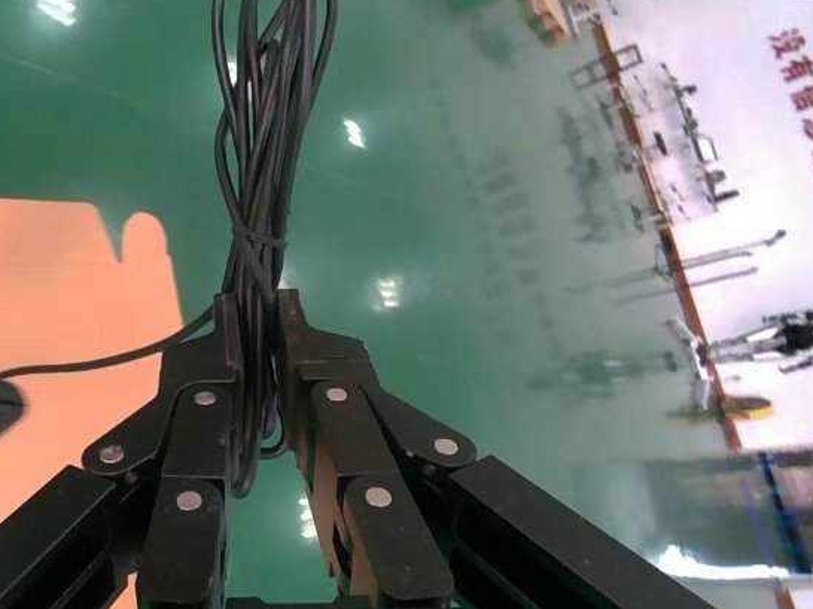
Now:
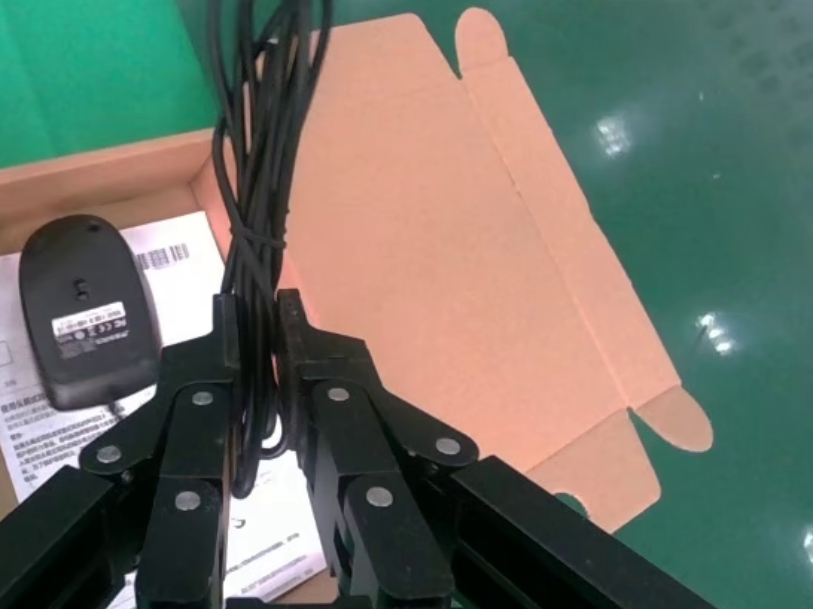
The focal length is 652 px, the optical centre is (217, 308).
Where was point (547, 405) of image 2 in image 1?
hidden
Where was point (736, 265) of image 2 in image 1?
hidden
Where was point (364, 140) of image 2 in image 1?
[10, 297]
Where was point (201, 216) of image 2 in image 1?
out of view
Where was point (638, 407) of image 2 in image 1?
hidden
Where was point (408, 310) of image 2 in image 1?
out of view
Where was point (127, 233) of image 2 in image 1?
out of view
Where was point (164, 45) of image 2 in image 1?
out of view
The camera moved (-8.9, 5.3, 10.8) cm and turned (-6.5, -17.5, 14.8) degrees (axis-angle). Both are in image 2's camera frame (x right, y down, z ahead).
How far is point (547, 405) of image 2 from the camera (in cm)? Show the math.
Same point in image 1: hidden, so can't triangulate
Depth ≈ 36.0 cm
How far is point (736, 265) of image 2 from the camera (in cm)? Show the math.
Same point in image 1: hidden, so can't triangulate
Depth ≈ 53.1 cm
